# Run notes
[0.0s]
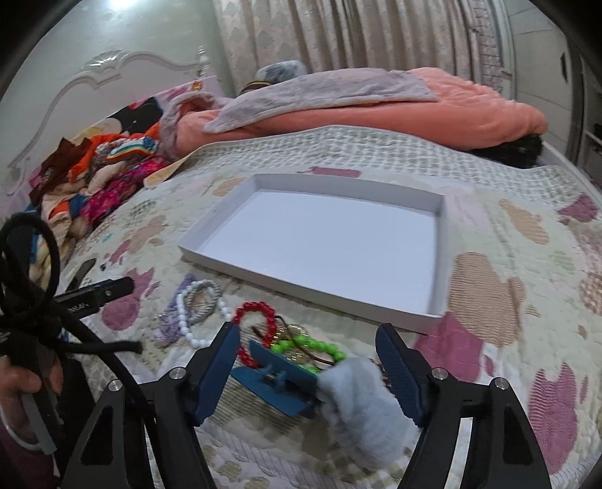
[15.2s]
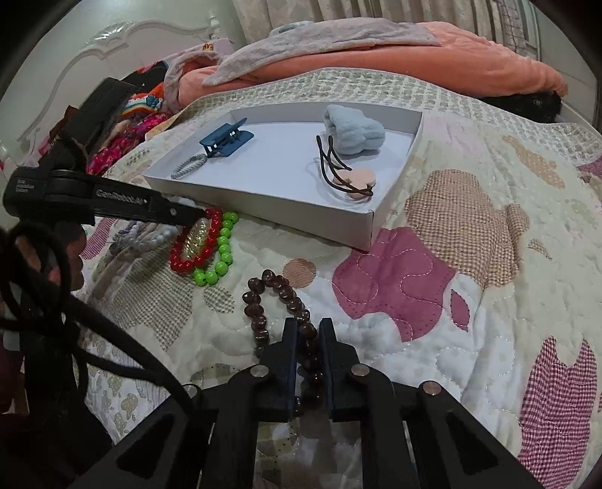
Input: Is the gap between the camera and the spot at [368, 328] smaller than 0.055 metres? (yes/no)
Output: no
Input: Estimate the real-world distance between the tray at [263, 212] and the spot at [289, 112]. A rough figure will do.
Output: 0.24 metres
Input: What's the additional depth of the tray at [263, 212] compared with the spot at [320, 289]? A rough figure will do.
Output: 0.03 metres
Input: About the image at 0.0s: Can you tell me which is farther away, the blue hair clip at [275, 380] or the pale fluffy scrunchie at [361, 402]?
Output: the blue hair clip
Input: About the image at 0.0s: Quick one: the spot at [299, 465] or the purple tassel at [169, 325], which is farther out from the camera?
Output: the purple tassel at [169, 325]
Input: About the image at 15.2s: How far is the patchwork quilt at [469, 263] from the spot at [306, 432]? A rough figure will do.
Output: 0.13 metres
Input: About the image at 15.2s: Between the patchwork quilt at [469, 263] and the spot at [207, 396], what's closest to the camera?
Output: the spot at [207, 396]
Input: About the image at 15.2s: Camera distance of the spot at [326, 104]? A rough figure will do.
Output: 0.27 metres
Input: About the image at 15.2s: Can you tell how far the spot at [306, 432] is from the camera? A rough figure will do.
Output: 0.09 metres
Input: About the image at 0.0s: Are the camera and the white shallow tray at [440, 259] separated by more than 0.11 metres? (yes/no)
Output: yes
